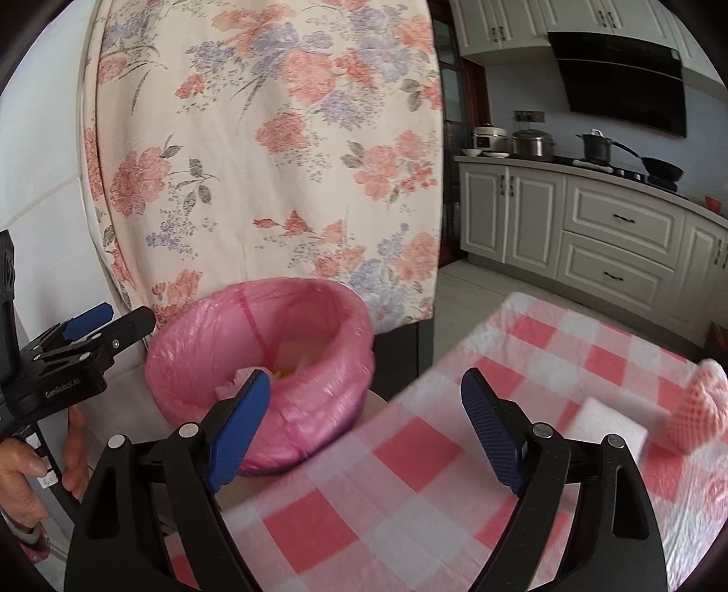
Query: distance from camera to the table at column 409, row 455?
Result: Its depth is about 20.7 cm.
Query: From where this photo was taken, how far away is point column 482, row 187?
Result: Estimated at 162.4 cm.
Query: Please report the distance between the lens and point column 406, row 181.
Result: Depth: 55.1 cm.
